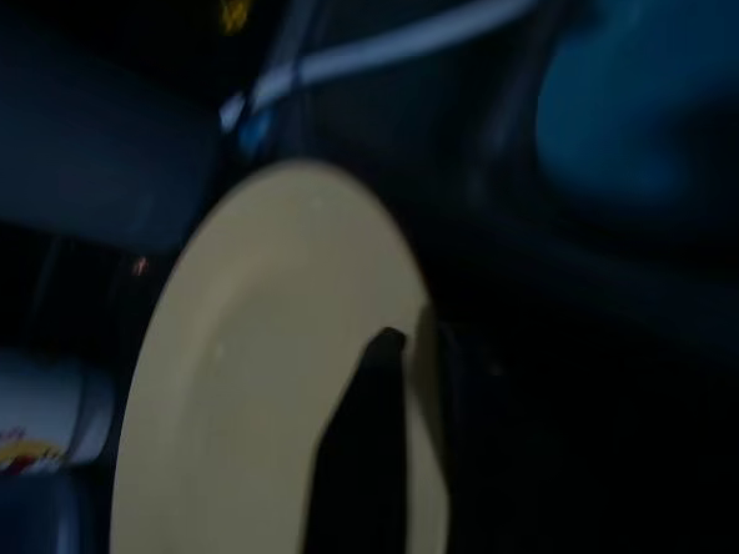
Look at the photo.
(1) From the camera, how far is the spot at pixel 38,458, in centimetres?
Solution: Close to 33.0 centimetres.
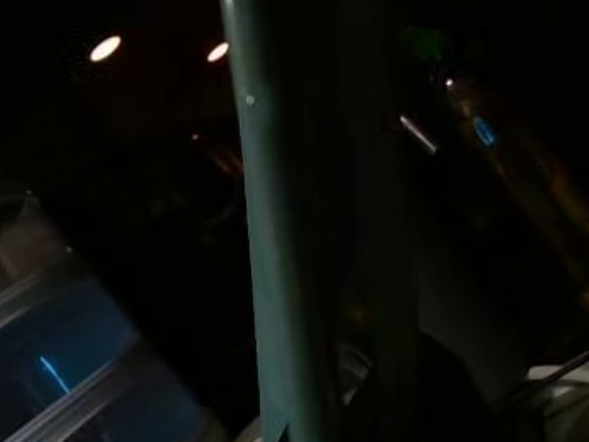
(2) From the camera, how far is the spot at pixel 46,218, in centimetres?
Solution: Close to 73.4 centimetres.
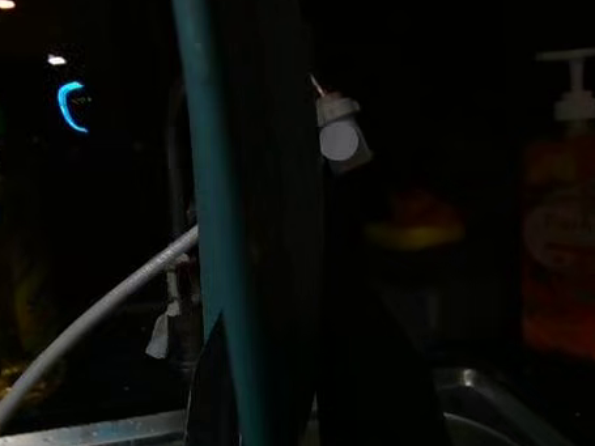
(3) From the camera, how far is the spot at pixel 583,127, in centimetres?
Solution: Close to 46.4 centimetres.
